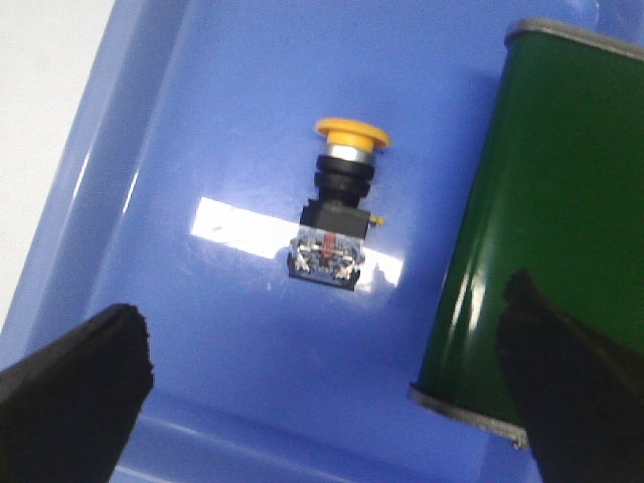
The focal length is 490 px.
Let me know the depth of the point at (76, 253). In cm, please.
24.1

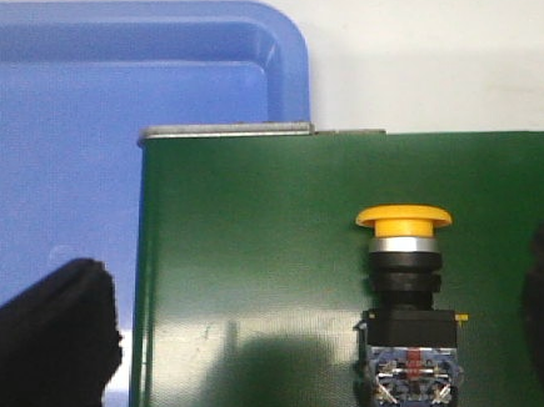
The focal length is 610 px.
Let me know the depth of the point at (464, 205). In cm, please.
26.6

